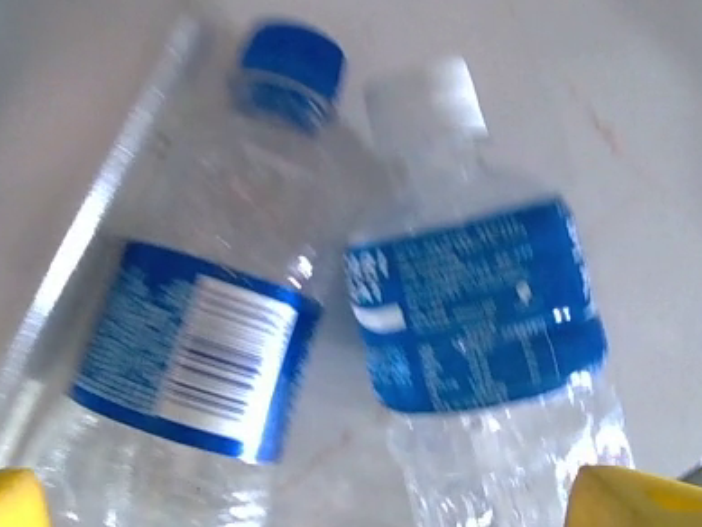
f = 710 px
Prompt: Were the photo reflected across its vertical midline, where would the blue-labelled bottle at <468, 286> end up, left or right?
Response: left

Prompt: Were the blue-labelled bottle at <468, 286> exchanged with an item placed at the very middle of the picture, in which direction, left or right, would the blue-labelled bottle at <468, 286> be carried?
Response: left

